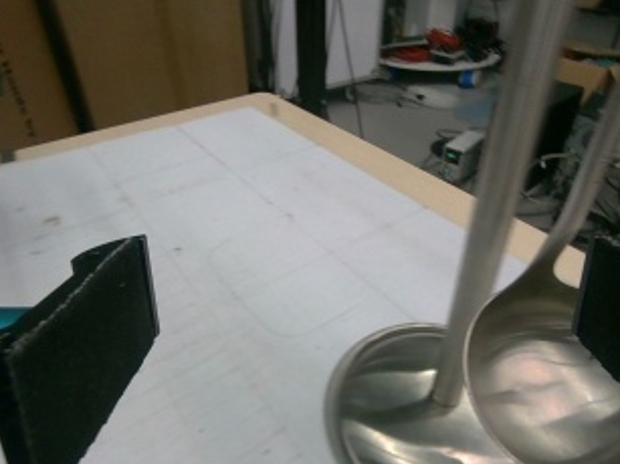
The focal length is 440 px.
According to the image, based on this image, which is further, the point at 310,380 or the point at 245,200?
the point at 245,200

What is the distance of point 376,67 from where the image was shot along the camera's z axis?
271.3cm

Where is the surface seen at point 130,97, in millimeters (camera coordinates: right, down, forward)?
(-760, -570, 1869)

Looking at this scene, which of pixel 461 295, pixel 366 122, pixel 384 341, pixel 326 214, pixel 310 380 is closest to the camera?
pixel 461 295

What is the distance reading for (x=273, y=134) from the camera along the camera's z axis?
645 mm

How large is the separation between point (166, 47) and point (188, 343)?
6.027ft

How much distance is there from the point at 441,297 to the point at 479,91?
8.745ft

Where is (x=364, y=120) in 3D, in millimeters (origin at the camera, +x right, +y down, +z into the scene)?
(296, -604, 2363)

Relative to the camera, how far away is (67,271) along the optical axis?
40.4 cm

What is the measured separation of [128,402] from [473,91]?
2823mm

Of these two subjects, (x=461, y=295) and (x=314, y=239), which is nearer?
(x=461, y=295)

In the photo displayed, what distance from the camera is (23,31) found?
150.2 cm

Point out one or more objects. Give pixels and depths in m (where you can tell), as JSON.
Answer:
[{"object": "bowl", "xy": [556, 394]}, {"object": "pole", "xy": [503, 174], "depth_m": 0.173}]

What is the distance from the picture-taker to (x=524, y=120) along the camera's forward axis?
16.1cm

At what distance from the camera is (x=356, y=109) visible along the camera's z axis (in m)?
2.48

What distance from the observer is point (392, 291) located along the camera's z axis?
373 mm

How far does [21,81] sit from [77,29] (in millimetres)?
297

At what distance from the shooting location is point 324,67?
152.8 cm
